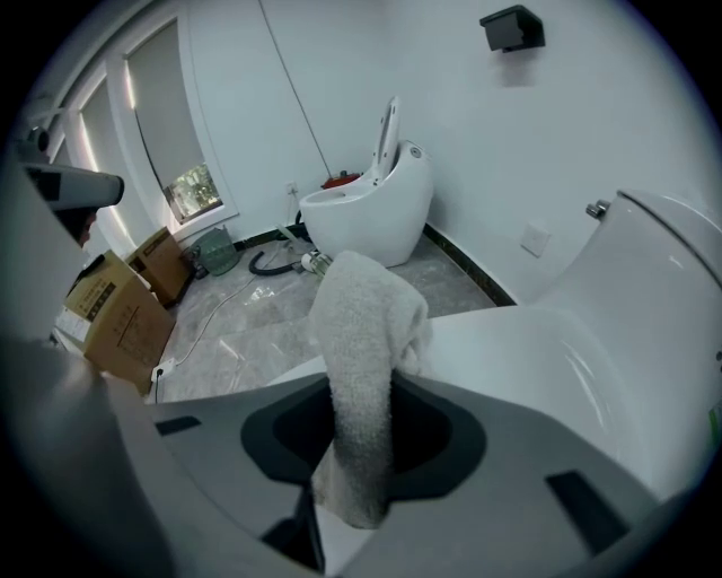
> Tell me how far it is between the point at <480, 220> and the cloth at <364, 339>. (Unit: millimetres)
857 mm
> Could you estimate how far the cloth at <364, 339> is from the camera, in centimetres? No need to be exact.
9 cm
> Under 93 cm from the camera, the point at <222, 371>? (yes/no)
Yes
